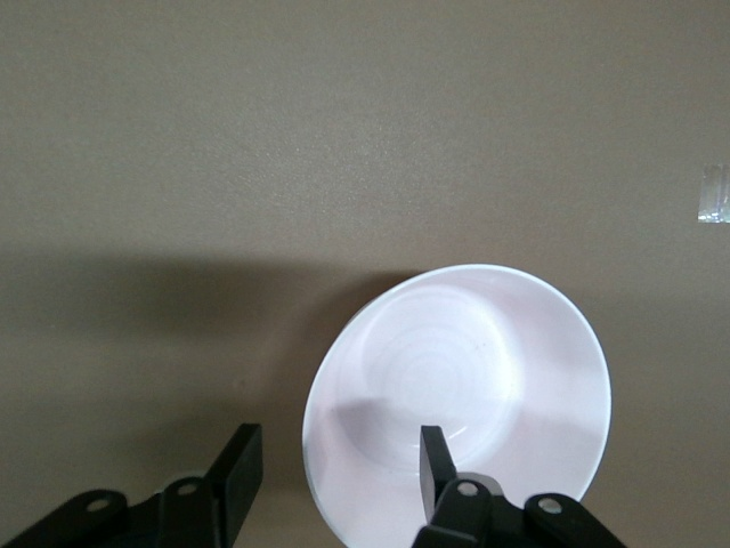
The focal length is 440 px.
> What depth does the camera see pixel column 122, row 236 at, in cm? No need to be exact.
17 cm
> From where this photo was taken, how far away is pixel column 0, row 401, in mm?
170 mm
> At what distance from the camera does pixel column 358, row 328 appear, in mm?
191 mm
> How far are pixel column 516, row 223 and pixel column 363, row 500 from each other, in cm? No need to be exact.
14 cm
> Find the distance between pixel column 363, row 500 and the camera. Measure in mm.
180 mm
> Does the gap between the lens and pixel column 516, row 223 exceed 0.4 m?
Nope
